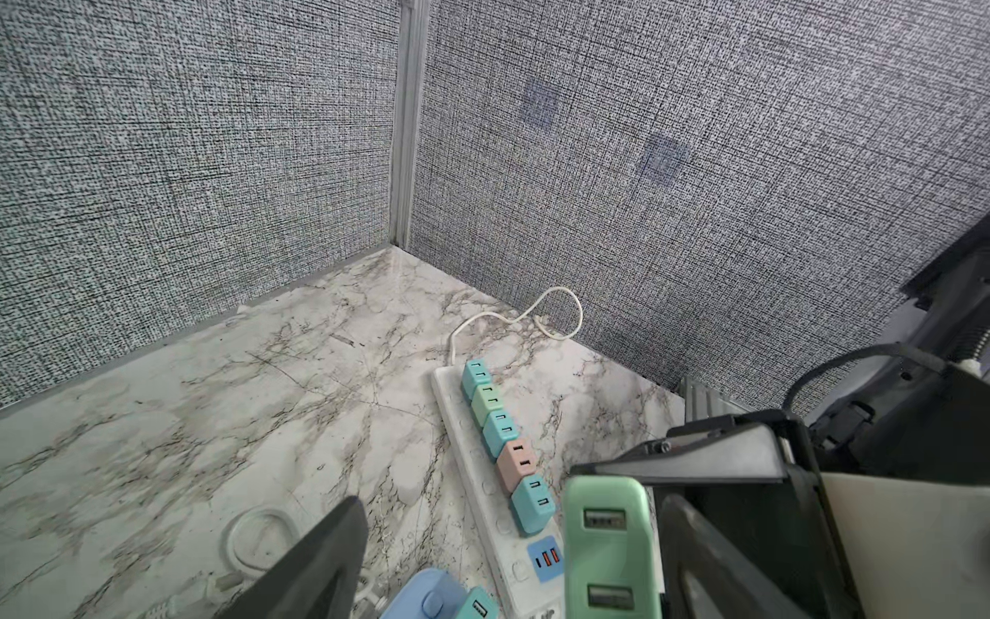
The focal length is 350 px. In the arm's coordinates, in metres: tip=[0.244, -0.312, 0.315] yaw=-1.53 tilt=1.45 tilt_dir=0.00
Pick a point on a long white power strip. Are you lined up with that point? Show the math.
Long white power strip: pixel (480, 486)
Going straight down, the gripper lands: below the picture
Offset right in the picture ~ 0.042 m
Offset up in the picture ~ 0.169 m
Picture right, in the arm's axes = (cos(yaw), sin(yaw)) = (cos(-1.53), sin(-1.53)) = (0.041, -0.999)
Picture up, in the arm's axes = (-sin(yaw), cos(yaw)) = (0.999, 0.041)
Move = offset right * picture right + offset up * picture up = 0.042 * (0.041, -0.999) + 0.169 * (0.999, 0.041) = (0.171, -0.035) m
Goal = tip + move = (0.244, -0.312) + (0.171, -0.035) = (0.415, -0.347) m
Distance to move = sqrt(0.171**2 + (-0.035)**2) = 0.175 m
Lined up (within 0.02 m)? 0.175 >= 0.02, so no
